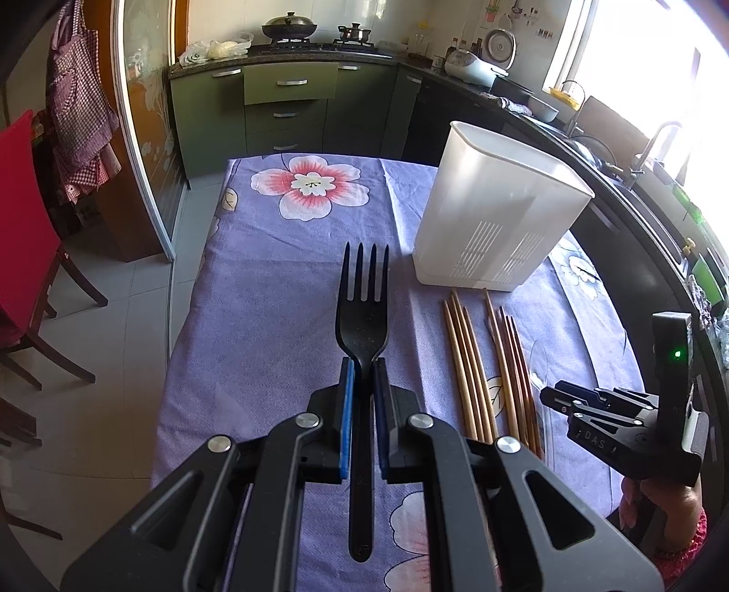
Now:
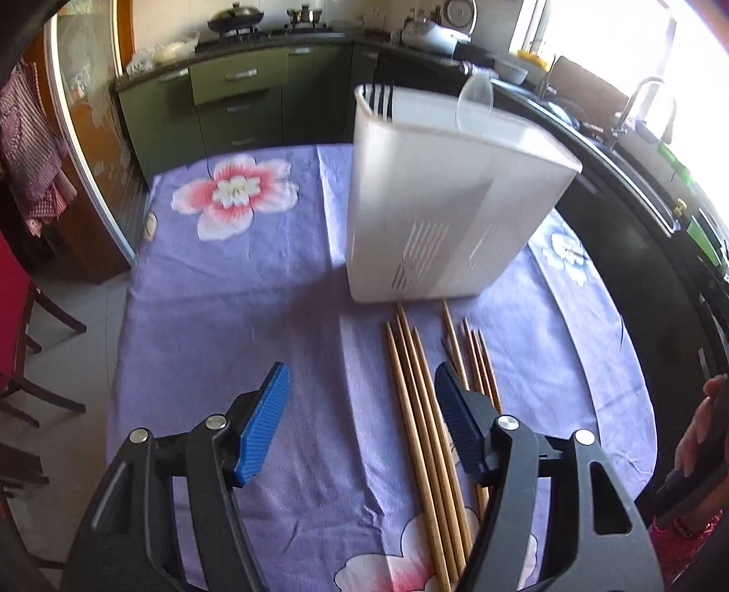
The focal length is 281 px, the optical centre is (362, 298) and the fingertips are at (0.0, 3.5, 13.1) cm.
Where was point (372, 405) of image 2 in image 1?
[433, 361]
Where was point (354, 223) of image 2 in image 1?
[435, 215]
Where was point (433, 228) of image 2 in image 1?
[492, 228]
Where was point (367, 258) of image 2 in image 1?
[441, 244]
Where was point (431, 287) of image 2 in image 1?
[479, 278]
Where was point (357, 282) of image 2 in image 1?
[427, 264]
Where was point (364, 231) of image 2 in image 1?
[446, 220]
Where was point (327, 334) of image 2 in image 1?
[399, 304]
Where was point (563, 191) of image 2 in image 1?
[579, 212]
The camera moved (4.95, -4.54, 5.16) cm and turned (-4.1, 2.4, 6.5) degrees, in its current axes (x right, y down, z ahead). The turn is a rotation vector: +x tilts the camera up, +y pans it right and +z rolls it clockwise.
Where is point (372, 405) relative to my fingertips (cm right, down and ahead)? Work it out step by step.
In image 1: (433, 361)
Lens distortion: small
Without the rotation = (433, 361) rotated by (4.1, -2.4, -6.5) degrees = (425, 332)
Parallax in y = 332 - 405 = -73 px
Pixels from centre = 332 - 298 = 34 px
Depth = (focal length * move down - pixels from centre * move ahead) / parallax = (281 * (-4.54) - 34 * 5.16) / (-73) = (-1275.74 - 175.44) / (-73) = -1451.18 / (-73) = 19.9 cm
Right of the camera: about 0.7 cm
Down from the camera: about 8.0 cm
From the fingertips = (right, down, depth) - fingertips = (0.7, 8.0, 19.9) - (0.0, 3.5, 13.1) = (0.7, 4.5, 6.8) cm
Would the fingertips close on that exact spot? no
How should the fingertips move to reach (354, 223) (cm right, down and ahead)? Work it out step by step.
In image 1: (435, 215)
Lens distortion: too large to triangulate
Depth: about 16.9 cm
Right of the camera = (x - centre x) * depth / focal length = (354 - 362) * 16.9 / 281 = -0.5 cm
Down from the camera = (y - centre y) * depth / focal length = (223 - 298) * 16.9 / 281 = -4.5 cm
From the fingertips = (right, down, depth) - fingertips = (-0.5, -4.5, 16.9) - (0.0, 3.5, 13.1) = (-0.5, -8.0, 3.8) cm
Would the fingertips close on that exact spot? no
